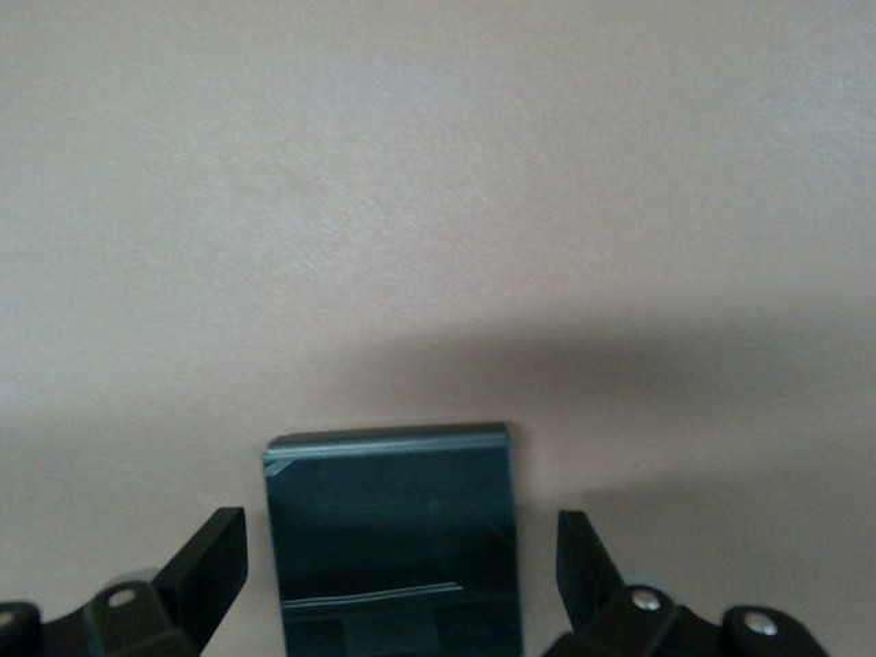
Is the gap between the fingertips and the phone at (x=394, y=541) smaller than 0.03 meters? Yes
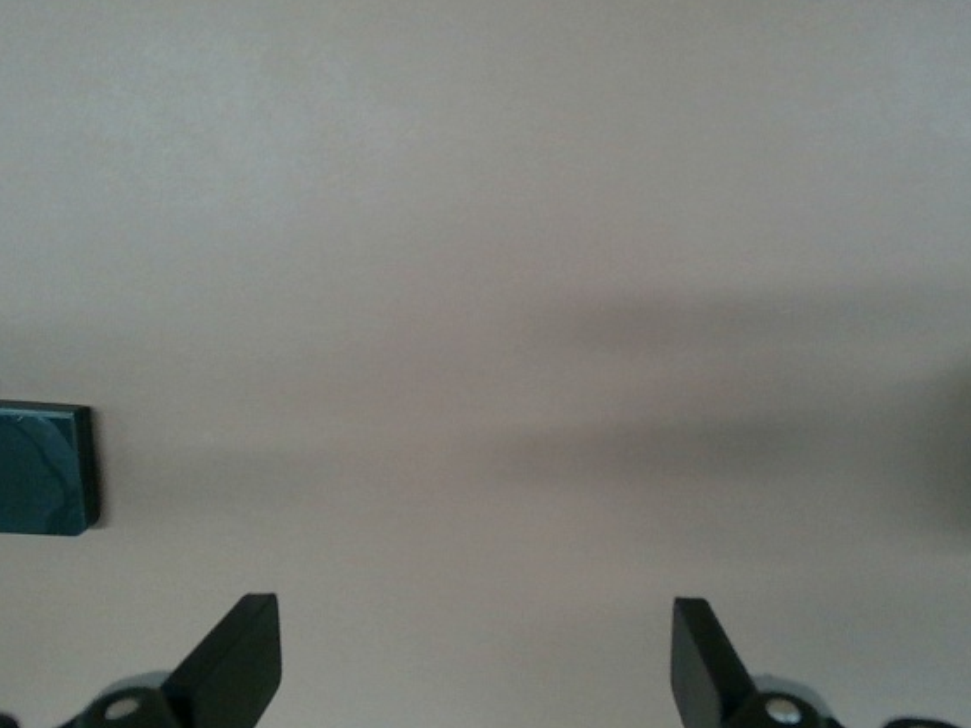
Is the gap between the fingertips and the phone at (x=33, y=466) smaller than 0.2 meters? No
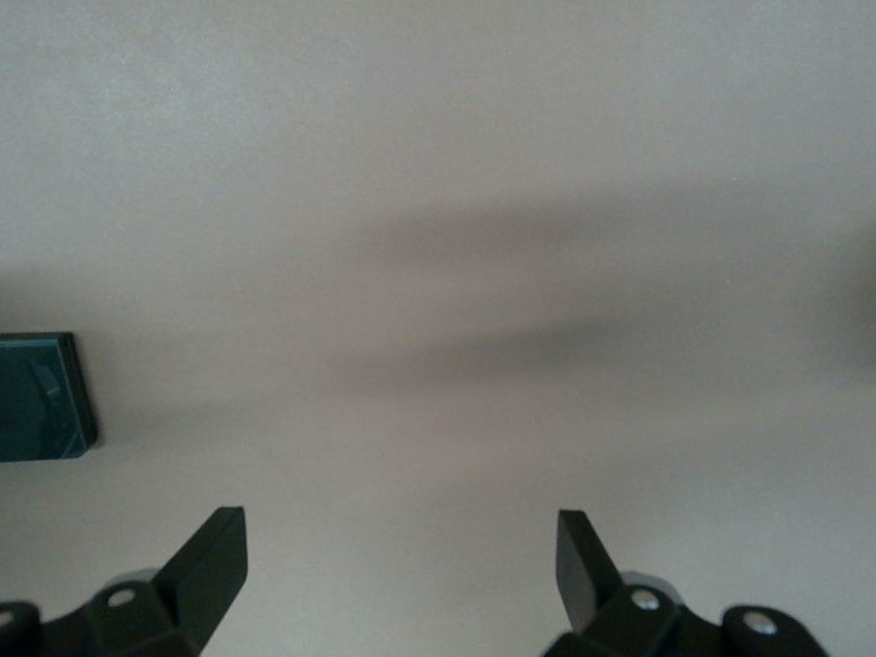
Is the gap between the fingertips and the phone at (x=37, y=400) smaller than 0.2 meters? No
